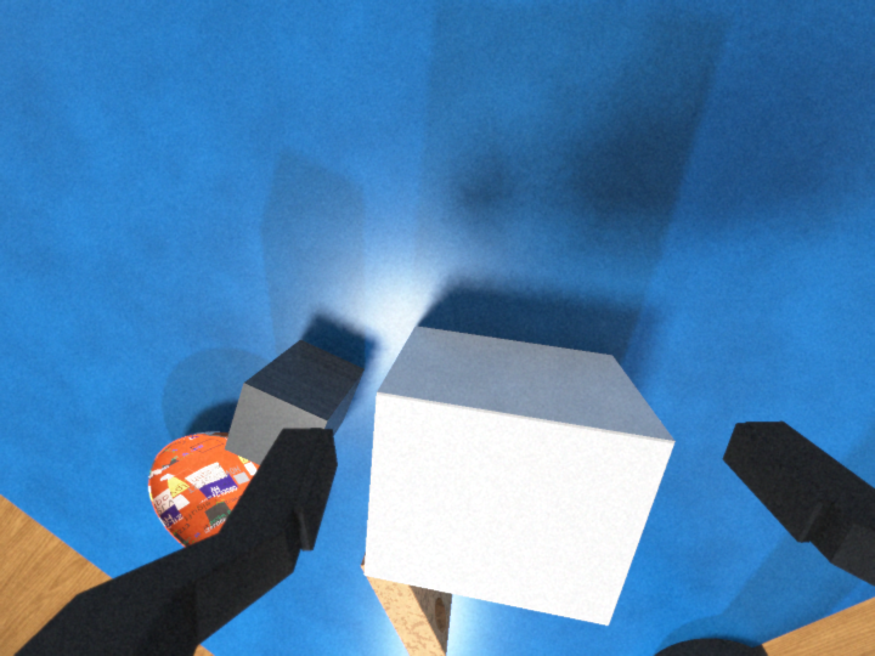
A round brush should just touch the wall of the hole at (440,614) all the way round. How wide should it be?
1.7cm
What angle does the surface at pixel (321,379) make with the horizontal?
90°
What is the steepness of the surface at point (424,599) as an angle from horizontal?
89°
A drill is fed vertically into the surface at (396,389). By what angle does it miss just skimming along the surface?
1°
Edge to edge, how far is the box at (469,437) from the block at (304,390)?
2.8cm
